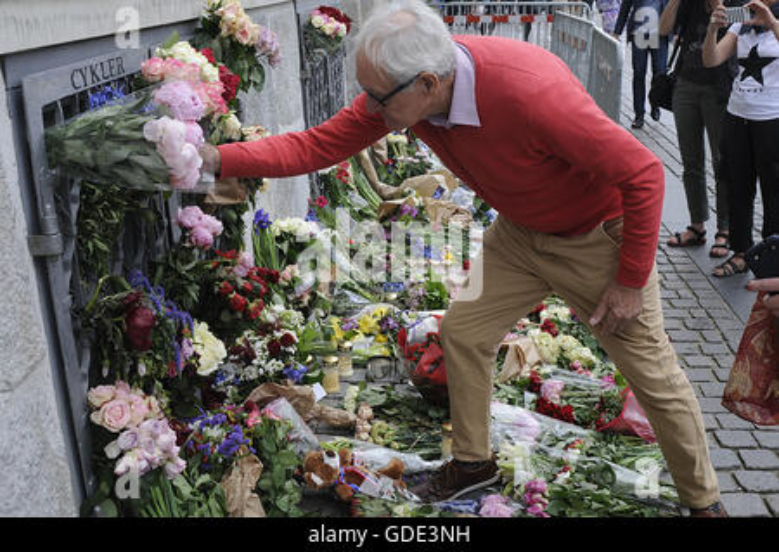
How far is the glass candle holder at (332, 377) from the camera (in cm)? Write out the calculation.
Edges: (330, 355), (331, 393)
Actual size ≈ 19.2 cm
Size in the image = sqrt((331 - 330)^2 + (393 - 355)^2) = 38 px
Focal length ≈ 850 px
Distance = focal length * actual size / size in the image = 850 * 19.2 / 38 = 429.5 cm
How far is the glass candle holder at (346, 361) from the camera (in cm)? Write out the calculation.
Edges: (344, 341), (346, 377)
Actual size ≈ 19.2 cm
Size in the image = sqrt((346 - 344)^2 + (377 - 341)^2) = 36 px
Distance = focal length * actual size / size in the image = 850 * 19.2 / 36 = 453.3 cm
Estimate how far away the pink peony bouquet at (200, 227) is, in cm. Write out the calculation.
Edges: (177, 211), (215, 240)
Actual size ≈ 19.2 cm
Size in the image = sqrt((215 - 177)^2 + (240 - 211)^2) = 48 px
Distance = focal length * actual size / size in the image = 850 * 19.2 / 48 = 340.0 cm
